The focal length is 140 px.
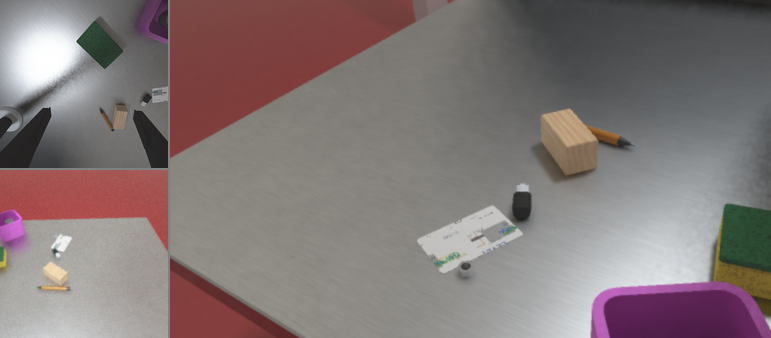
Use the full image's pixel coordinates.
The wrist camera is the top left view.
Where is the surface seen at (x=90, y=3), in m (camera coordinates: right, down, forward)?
(0.016, -0.202, 0.355)

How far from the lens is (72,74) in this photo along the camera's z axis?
0.43 metres

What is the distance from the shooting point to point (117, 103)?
1.525ft

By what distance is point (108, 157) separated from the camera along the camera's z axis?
0.57 meters

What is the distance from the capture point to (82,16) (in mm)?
369

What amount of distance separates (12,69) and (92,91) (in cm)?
25.2

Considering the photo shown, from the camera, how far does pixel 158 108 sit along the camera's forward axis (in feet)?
1.52

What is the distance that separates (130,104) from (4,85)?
41.1cm

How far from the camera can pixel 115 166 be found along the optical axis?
0.59 m

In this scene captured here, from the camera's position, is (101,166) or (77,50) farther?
(101,166)

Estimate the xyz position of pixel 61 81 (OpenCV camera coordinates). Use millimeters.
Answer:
(-69, -7, 448)

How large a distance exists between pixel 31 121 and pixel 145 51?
0.38 meters

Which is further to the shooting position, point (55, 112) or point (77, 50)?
point (55, 112)

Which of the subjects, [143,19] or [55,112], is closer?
[143,19]

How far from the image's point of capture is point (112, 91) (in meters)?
0.45

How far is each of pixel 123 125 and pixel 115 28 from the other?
297 mm

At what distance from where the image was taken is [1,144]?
0.57 meters
